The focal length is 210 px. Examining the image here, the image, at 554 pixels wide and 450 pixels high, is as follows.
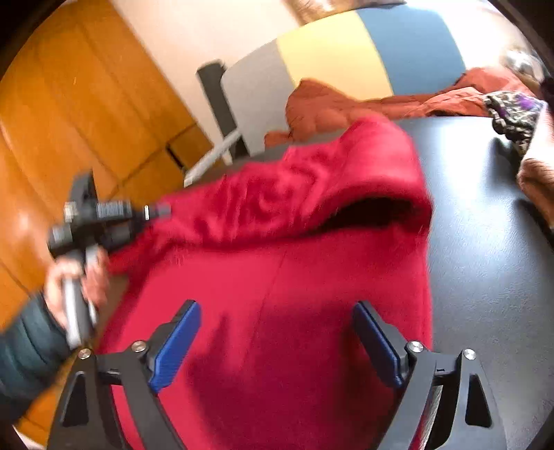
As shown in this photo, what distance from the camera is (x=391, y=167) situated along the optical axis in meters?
0.123

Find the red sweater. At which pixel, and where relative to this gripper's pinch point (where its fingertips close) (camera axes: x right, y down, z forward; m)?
(277, 294), offset (0.000, 0.002, 0.025)

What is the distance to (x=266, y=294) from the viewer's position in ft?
0.520

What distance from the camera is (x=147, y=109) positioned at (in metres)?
0.970

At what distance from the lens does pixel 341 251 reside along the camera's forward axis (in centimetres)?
15.4

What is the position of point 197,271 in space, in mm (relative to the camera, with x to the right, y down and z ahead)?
(-86, 33, 222)

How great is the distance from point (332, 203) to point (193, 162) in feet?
4.639

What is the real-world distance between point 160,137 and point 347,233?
1380 mm

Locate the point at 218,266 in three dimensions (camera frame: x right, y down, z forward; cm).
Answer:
(-5.8, 2.5, 21.0)

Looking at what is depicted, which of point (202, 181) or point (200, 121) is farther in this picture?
point (200, 121)

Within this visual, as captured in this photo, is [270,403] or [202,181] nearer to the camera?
[270,403]

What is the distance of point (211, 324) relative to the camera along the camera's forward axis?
16.1 centimetres

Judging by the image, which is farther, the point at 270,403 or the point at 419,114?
the point at 419,114

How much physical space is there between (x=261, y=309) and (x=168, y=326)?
7.8cm

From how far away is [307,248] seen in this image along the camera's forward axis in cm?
17.2

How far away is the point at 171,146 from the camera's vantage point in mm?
1161

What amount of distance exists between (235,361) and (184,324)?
2.28 inches

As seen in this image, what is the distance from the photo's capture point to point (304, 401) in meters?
0.093
